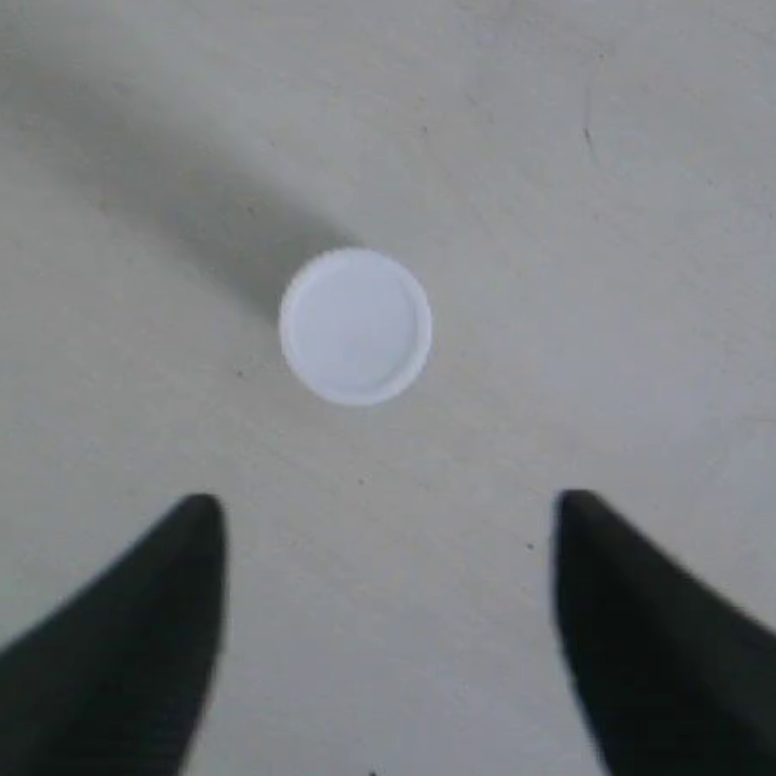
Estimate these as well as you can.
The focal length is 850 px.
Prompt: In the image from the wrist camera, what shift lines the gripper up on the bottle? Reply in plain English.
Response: 0.8 cm left and 0.3 cm up, roughly.

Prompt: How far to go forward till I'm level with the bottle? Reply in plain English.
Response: The bottle is 8.4 cm ahead.

